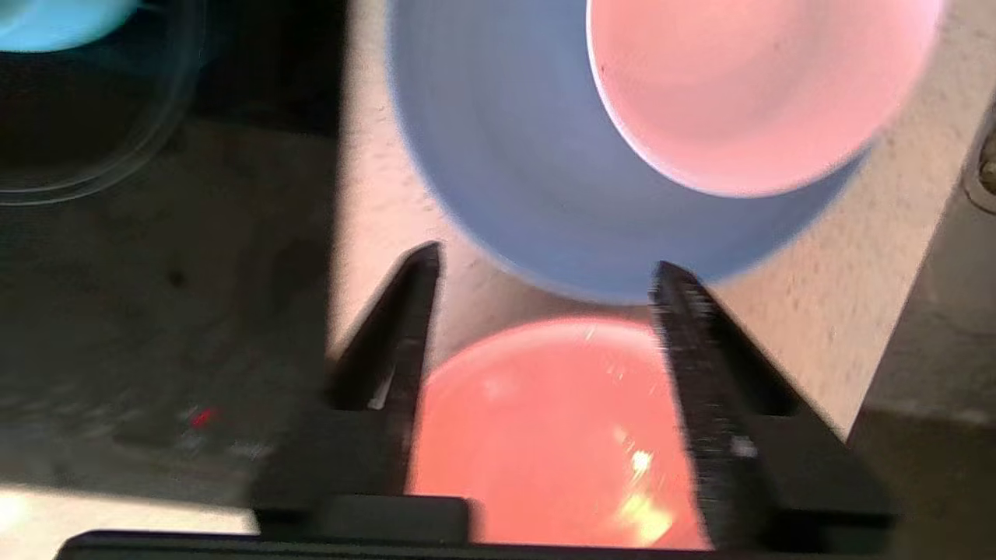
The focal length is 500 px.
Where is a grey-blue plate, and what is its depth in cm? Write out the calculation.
Position in the image: (541, 181)
Endpoints: (388, 45), (763, 258)
Apparent size = √((763 - 388)² + (258 - 45)²) = 431 px
True size ≈ 18.2 cm
Distance from the camera = focal length · true size / apparent size = 500 · 18.2 / 431 = 21.1 cm
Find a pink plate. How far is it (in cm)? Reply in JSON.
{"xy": [548, 436], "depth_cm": 27.4}
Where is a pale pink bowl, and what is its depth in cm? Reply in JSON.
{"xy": [752, 86], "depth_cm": 21.6}
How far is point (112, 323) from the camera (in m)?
0.259
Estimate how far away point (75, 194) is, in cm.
23.9
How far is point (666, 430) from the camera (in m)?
0.279
